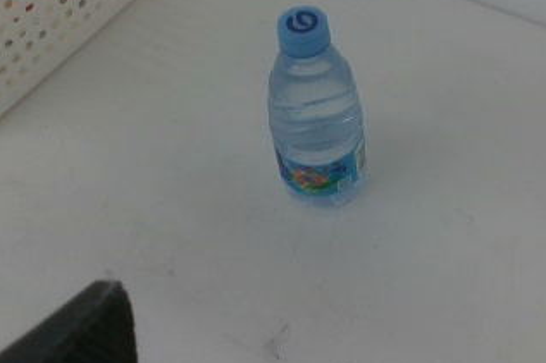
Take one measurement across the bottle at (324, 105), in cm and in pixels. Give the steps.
Real size ≈ 5.9 cm
Edges: (270, 112), (358, 101)
Size in the image = sqrt((358 - 270)^2 + (112 - 101)^2) = 89 px
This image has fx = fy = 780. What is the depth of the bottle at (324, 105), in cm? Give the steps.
Distance = focal length * real size / size in the image = 780 * 5.9 / 89 = 51.7 cm
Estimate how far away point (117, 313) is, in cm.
10.8
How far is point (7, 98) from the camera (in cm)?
64.9
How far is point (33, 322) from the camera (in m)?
0.541
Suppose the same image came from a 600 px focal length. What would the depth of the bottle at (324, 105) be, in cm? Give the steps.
Distance = focal length * real size / size in the image = 600 * 5.9 / 89 = 39.8 cm
